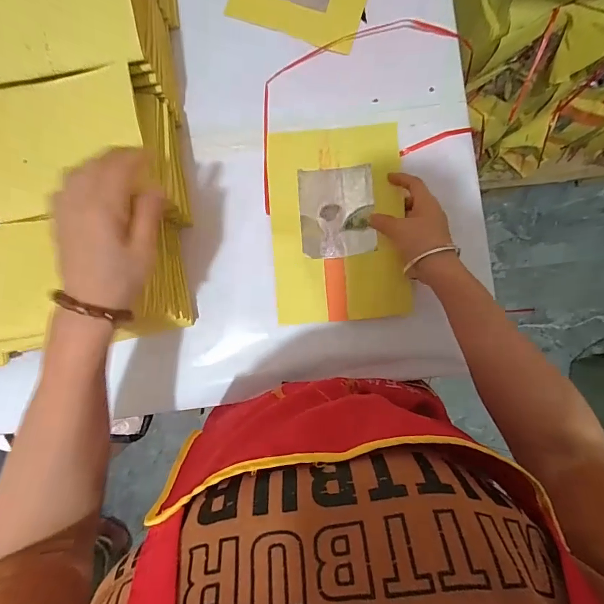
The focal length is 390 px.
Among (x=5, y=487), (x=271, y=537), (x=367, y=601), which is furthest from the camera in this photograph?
(x=5, y=487)

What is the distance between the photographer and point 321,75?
479mm

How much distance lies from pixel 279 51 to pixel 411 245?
295mm

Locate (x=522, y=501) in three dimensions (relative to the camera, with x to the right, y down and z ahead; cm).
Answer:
(10.9, 9.8, 18.7)

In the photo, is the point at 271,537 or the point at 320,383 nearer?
the point at 271,537

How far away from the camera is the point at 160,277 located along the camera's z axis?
39.5 cm

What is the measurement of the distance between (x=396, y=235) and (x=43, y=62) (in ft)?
1.383

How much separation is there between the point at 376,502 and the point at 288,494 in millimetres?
42

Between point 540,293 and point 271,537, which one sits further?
point 540,293

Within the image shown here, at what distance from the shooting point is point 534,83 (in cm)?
78.6

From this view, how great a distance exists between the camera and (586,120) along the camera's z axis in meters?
0.935

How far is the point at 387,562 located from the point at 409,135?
1.477ft

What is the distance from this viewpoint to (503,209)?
1423mm

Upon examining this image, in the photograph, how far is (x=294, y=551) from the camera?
166mm

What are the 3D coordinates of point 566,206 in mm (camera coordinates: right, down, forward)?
(934, -337, 1363)

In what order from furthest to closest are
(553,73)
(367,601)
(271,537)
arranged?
(553,73) → (271,537) → (367,601)

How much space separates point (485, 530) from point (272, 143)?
1.443 ft

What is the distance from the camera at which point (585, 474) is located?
0.262 metres

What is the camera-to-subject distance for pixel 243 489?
0.191m

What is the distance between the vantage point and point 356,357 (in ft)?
1.575

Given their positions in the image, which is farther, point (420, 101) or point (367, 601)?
point (420, 101)

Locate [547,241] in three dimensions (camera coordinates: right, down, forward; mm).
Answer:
(870, -216, 1367)

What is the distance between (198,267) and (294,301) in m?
0.123
